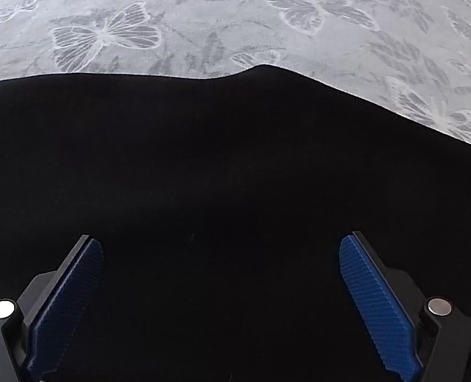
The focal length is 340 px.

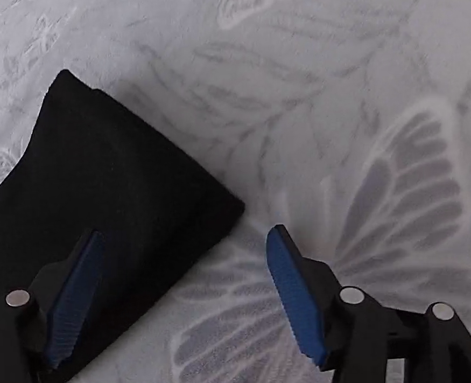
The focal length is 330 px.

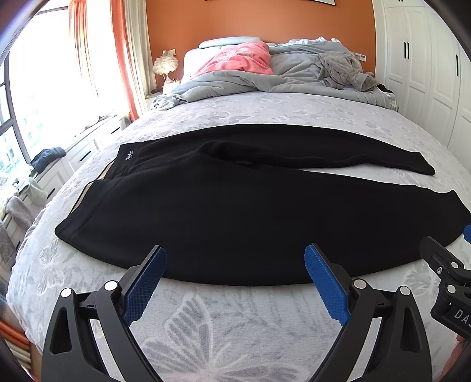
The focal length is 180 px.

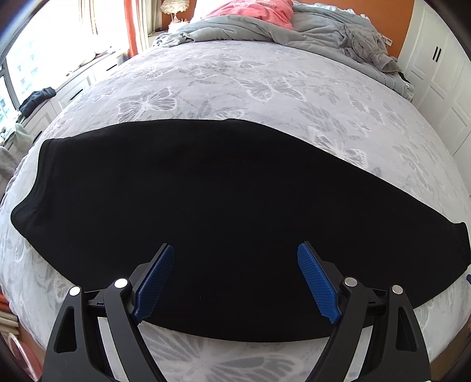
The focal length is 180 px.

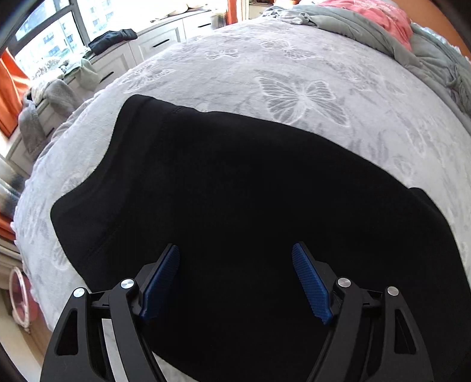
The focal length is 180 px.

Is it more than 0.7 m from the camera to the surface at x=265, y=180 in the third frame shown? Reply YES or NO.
NO
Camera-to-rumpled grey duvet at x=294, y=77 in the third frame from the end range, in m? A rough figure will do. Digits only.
1.05
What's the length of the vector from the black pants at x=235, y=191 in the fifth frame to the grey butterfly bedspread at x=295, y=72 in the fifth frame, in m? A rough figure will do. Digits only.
0.25
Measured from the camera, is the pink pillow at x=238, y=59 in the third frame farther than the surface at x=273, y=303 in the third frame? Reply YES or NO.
YES
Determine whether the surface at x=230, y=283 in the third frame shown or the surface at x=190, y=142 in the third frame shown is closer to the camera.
surface at x=230, y=283 in the third frame shown
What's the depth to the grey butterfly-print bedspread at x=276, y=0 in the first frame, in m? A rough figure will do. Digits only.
0.37
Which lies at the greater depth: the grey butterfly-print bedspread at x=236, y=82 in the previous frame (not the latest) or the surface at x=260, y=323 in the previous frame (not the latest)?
grey butterfly-print bedspread at x=236, y=82 in the previous frame (not the latest)
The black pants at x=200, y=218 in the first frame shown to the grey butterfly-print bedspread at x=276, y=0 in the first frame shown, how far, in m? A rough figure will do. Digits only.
0.31
